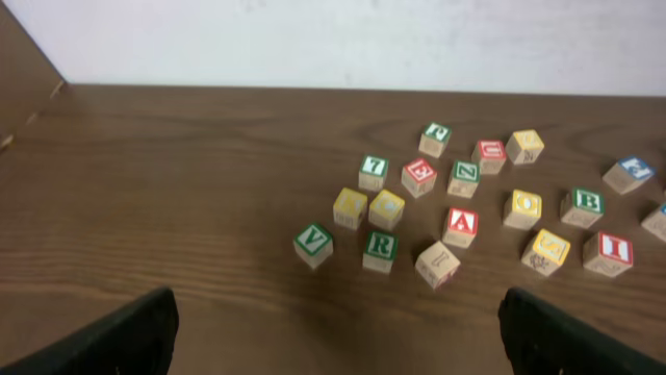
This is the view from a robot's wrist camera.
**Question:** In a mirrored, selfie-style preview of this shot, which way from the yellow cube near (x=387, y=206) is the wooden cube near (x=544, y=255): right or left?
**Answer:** left

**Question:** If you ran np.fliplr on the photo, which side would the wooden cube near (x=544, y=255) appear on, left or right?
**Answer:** left

